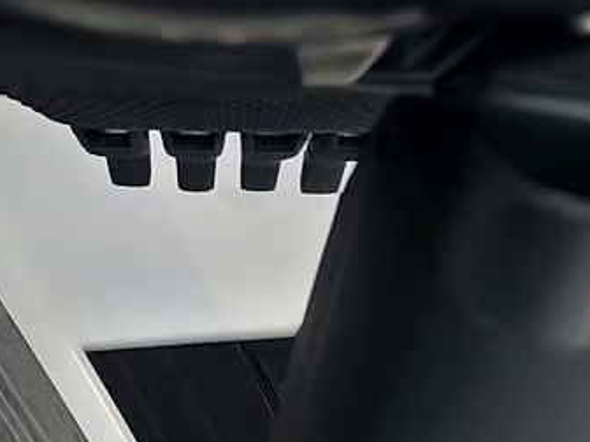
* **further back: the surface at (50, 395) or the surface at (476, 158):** the surface at (50, 395)
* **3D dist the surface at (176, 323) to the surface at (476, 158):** 46.6 cm
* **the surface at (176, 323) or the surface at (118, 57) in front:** the surface at (118, 57)
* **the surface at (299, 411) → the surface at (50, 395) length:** 75.0 cm
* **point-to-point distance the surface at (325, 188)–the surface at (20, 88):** 6.7 cm
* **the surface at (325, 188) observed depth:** 11.7 cm
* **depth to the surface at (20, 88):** 6.7 cm
